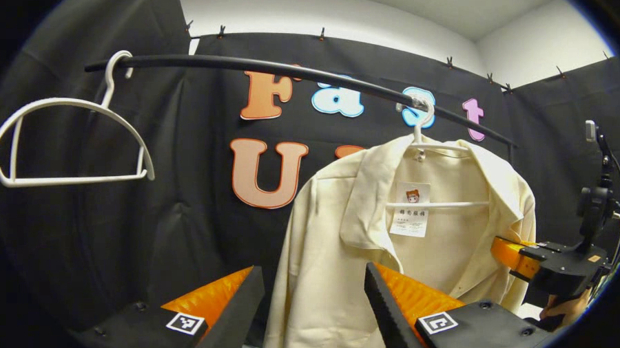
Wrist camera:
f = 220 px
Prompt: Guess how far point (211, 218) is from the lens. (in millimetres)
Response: roughly 900 millimetres

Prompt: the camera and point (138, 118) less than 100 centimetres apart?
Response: yes

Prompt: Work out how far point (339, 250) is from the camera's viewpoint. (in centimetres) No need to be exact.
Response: roughly 32 centimetres

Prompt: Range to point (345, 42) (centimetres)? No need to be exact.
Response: roughly 101 centimetres

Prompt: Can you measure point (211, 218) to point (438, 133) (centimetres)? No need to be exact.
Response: roughly 112 centimetres

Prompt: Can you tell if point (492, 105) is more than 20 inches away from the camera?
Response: yes

